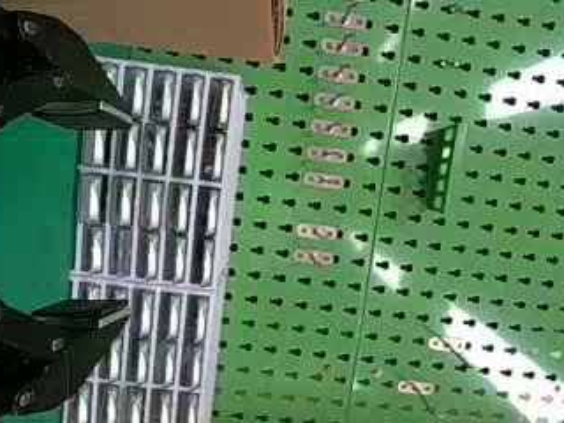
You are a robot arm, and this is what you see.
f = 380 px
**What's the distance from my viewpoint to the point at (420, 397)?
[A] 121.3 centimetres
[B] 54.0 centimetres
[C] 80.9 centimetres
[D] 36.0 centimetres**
C

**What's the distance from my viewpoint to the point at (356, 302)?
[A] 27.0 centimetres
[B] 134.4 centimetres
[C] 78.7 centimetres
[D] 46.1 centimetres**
C

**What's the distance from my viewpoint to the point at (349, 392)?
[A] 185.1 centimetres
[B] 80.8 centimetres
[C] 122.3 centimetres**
B

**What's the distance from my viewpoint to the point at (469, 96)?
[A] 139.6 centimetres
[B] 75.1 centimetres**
B

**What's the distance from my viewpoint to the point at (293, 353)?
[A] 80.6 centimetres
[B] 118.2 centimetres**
A

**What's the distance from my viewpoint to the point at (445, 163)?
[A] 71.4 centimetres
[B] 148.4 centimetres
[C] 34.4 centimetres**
A

